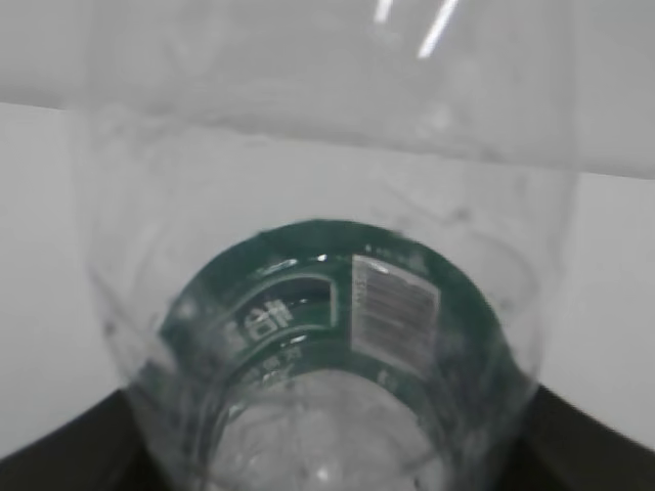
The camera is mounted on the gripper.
Find the depth of the spot at x=87, y=299. (Unit: cm) Reply in plain English. Answer: The distance from the camera to the spot at x=87, y=299 is 22.3 cm.
Find the depth of the spot at x=171, y=115. (Unit: cm) Reply in plain English. Answer: The distance from the camera to the spot at x=171, y=115 is 35.8 cm.
Find the depth of the spot at x=489, y=97. (Unit: cm) Reply in plain English. Answer: The distance from the camera to the spot at x=489, y=97 is 36.0 cm.
Find the depth of the spot at x=44, y=338. (Unit: cm) Reply in plain English. Answer: The distance from the camera to the spot at x=44, y=338 is 20.4 cm.
